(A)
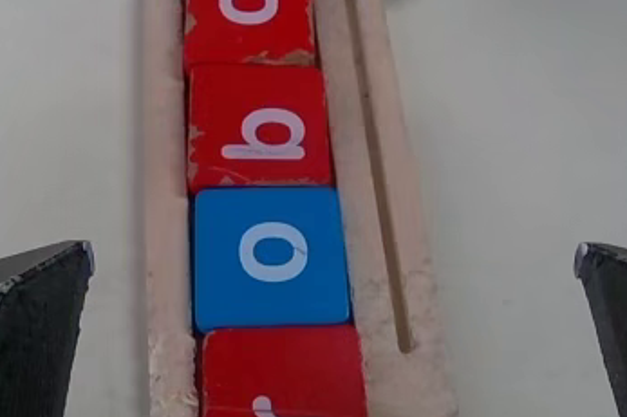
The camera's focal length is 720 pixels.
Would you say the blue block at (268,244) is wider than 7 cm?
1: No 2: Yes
1: No
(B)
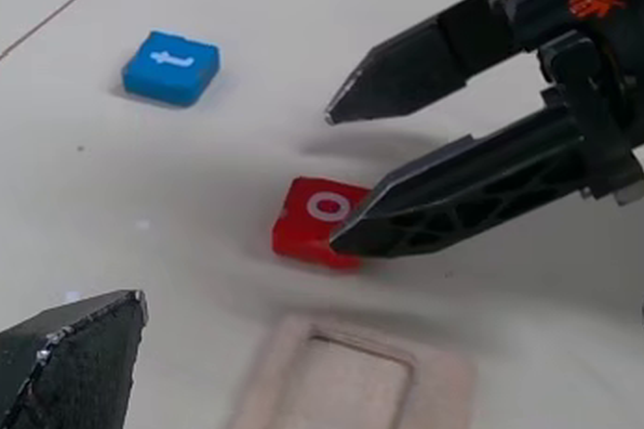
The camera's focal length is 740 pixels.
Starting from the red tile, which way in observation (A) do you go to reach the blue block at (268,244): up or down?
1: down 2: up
2: up
